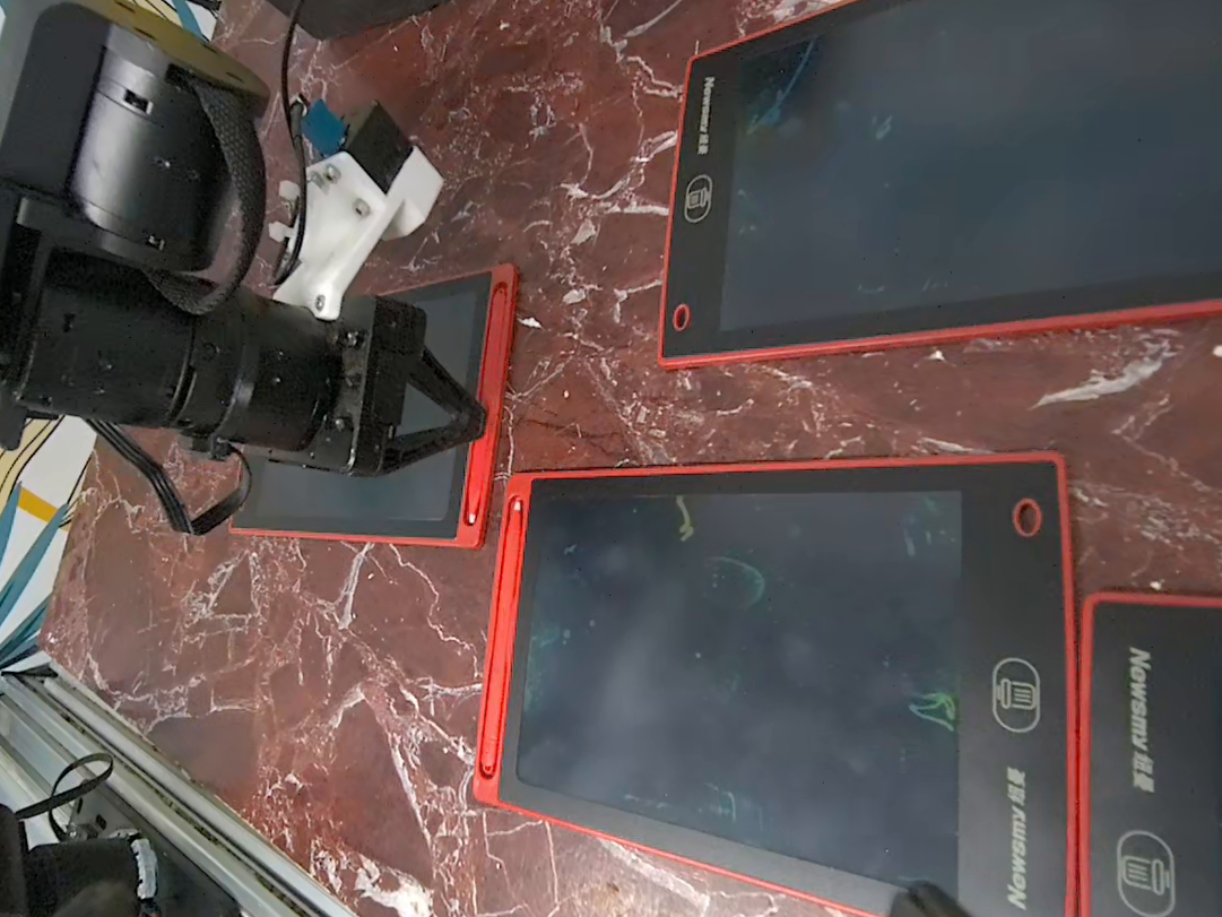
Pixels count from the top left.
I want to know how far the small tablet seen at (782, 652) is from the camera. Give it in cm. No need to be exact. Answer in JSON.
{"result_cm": 28}
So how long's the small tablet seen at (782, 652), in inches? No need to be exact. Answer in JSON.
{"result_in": 9}
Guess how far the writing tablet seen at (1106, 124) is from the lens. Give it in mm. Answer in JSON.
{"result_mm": 253}
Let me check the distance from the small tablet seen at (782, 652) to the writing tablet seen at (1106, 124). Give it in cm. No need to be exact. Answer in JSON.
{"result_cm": 20}
